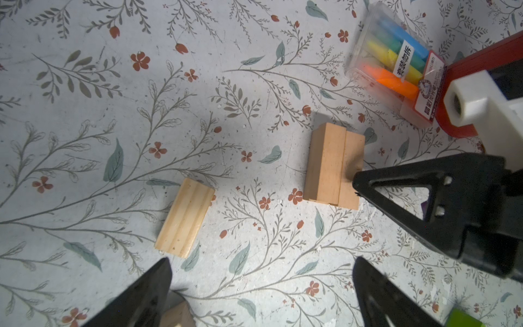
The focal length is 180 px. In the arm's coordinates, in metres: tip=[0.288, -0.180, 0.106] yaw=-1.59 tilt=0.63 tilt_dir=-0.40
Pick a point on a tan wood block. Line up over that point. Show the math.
Tan wood block: at (188, 211)
Spot straight below the gripper: (235, 228)
Offset right in the image ≈ -0.043 m
Offset up in the image ≈ 0.019 m
Image right, in the arm's axes = (cos(yaw), sin(yaw)) = (cos(-1.59), sin(-1.59)) = (-0.019, -1.000)
Image up, in the arm's axes = (-sin(yaw), cos(yaw)) = (1.000, -0.019)
Move = offset right * image right + offset up * image up = -0.043 * (-0.019, -1.000) + 0.019 * (1.000, -0.019) = (0.020, 0.043) m
Goal = tip + move = (0.288, -0.180) + (0.020, 0.043) = (0.308, -0.137) m
Distance to move = sqrt(0.020^2 + 0.043^2) = 0.047 m
Lined up to begin with (within 0.02 m)? 0.047 >= 0.02, so no
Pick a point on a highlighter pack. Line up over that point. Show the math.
Highlighter pack: at (398, 69)
Spot straight below the gripper: (235, 228)
Offset right in the image ≈ 0.200 m
Offset up in the image ≈ 0.175 m
Image right, in the arm's axes = (cos(yaw), sin(yaw)) = (cos(-1.59), sin(-1.59)) = (-0.019, -1.000)
Image up, in the arm's axes = (-sin(yaw), cos(yaw)) = (1.000, -0.019)
Move = offset right * image right + offset up * image up = 0.200 * (-0.019, -1.000) + 0.175 * (1.000, -0.019) = (0.171, -0.203) m
Goal = tip + move = (0.288, -0.180) + (0.171, -0.203) = (0.459, -0.383) m
Distance to move = sqrt(0.171^2 + (-0.203)^2) = 0.265 m
Lined up to begin with (within 0.02 m)? 0.265 >= 0.02, so no
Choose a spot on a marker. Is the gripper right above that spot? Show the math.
Marker: at (404, 87)
Spot straight below the gripper: (235, 228)
Offset right in the image ≈ 0.212 m
Offset up in the image ≈ 0.156 m
Image right, in the arm's axes = (cos(yaw), sin(yaw)) = (cos(-1.59), sin(-1.59)) = (-0.019, -1.000)
Image up, in the arm's axes = (-sin(yaw), cos(yaw)) = (1.000, -0.019)
Move = offset right * image right + offset up * image up = 0.212 * (-0.019, -1.000) + 0.156 * (1.000, -0.019) = (0.152, -0.215) m
Goal = tip + move = (0.288, -0.180) + (0.152, -0.215) = (0.440, -0.395) m
Distance to move = sqrt(0.152^2 + (-0.215)^2) = 0.263 m
Lined up (within 0.02 m)? 0.263 >= 0.02, so no
